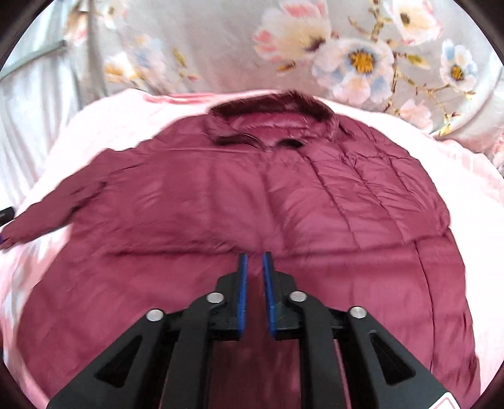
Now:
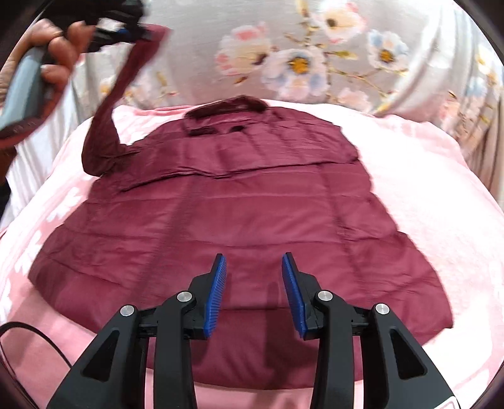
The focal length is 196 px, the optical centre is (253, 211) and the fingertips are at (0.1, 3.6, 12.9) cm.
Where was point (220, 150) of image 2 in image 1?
[271, 193]
